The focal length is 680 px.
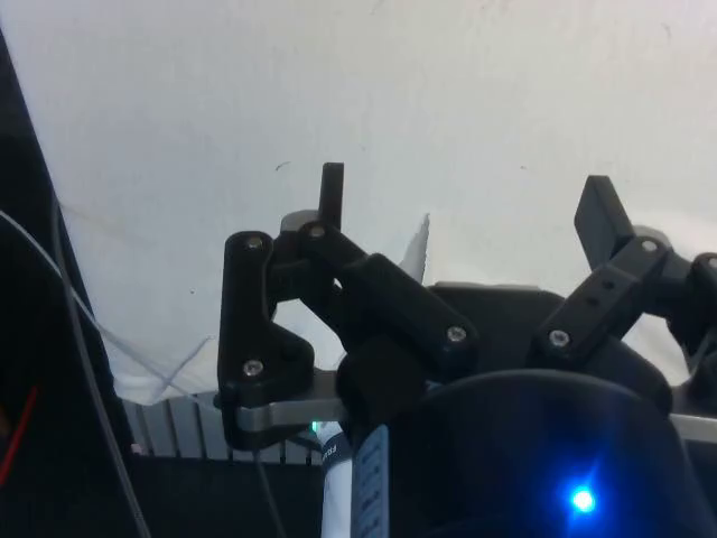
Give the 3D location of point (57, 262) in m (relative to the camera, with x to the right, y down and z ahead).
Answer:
(-0.309, -0.018, 0.700)

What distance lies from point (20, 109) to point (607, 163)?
20.92 inches

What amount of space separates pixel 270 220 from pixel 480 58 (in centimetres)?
25.9

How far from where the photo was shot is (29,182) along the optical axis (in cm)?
67.7

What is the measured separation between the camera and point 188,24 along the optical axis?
0.548m

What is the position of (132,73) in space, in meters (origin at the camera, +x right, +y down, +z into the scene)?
(-0.193, -0.175, 0.580)

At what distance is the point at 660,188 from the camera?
646mm

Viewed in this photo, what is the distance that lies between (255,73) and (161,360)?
42.8cm

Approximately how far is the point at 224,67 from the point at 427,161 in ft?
0.648

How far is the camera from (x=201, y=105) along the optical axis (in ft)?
1.969

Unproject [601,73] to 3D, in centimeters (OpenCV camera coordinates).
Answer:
(19.8, -17.1, 56.5)

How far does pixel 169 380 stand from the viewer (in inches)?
34.79

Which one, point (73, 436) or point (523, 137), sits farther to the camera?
point (73, 436)

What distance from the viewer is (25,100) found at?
1.970 feet

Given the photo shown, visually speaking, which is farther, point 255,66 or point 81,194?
point 81,194

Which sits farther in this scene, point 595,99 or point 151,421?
point 151,421

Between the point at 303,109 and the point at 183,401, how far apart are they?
1.614 ft

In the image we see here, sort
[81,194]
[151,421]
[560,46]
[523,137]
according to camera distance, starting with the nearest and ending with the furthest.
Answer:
1. [560,46]
2. [523,137]
3. [81,194]
4. [151,421]

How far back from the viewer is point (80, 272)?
75.1 cm

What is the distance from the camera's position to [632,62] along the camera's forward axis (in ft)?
1.828

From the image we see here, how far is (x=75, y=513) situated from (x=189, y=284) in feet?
1.541

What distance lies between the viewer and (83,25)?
552 millimetres

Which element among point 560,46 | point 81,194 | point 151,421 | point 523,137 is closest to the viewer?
point 560,46
